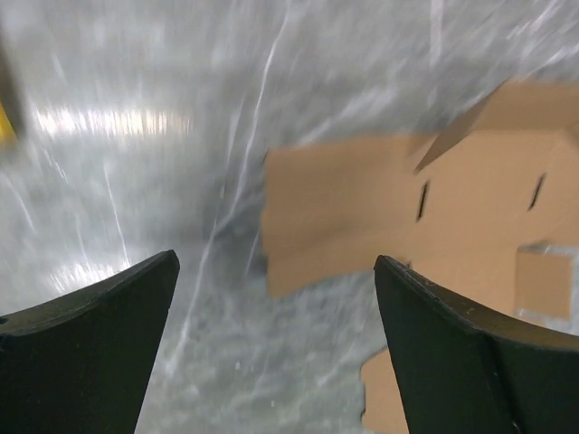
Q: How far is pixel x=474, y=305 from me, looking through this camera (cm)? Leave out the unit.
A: 9.2
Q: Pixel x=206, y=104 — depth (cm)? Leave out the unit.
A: 21.9
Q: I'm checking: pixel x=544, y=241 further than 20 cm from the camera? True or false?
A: true
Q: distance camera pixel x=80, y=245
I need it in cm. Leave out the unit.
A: 21.3
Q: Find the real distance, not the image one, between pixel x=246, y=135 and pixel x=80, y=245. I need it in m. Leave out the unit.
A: 0.123
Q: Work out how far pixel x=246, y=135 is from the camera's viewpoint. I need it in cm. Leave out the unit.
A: 22.8
